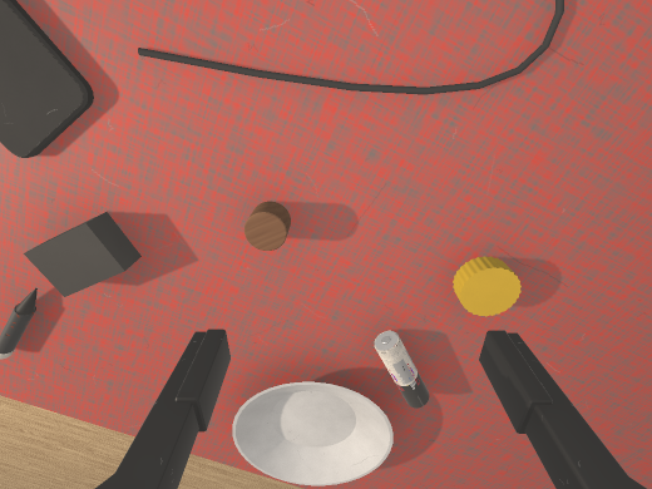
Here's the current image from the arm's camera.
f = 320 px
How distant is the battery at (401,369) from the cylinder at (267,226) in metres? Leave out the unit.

0.155

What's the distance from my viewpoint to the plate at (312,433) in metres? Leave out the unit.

0.322

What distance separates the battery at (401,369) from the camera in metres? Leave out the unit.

0.256

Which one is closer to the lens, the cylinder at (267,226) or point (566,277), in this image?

cylinder at (267,226)

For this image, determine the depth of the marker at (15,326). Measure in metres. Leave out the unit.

0.259

